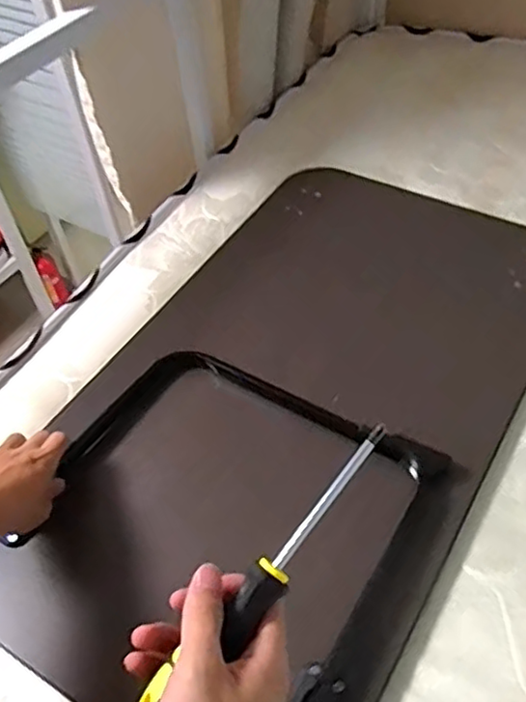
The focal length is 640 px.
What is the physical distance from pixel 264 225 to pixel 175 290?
15.2 cm

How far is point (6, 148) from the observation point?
7.374 ft

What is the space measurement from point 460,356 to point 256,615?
42.8 centimetres

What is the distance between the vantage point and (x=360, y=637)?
1.573ft

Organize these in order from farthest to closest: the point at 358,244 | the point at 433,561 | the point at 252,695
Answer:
the point at 358,244 → the point at 433,561 → the point at 252,695

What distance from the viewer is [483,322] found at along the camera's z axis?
27.42 inches

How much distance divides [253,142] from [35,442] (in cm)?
59.0

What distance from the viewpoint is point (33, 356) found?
71.9 centimetres

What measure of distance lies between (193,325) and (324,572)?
0.32 meters

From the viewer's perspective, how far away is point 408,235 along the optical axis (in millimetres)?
780

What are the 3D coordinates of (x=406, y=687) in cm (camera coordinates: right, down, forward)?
(10.9, 25.5, 46.8)

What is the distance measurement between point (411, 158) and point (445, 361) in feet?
1.17

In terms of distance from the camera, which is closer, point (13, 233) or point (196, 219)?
point (196, 219)

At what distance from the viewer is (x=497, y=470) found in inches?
22.78

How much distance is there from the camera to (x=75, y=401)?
655mm

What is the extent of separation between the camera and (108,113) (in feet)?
2.66

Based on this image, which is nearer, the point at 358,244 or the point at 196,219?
the point at 358,244

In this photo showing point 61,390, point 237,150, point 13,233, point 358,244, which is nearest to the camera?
point 61,390

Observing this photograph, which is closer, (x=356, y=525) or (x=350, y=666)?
(x=350, y=666)

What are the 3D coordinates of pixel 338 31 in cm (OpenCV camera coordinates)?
(13.6, -57.4, 117.7)

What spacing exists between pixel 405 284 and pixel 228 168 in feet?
1.13

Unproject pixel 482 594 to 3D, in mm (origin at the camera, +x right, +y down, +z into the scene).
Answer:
(181, 201, 512)

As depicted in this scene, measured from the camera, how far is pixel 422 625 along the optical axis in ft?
1.63
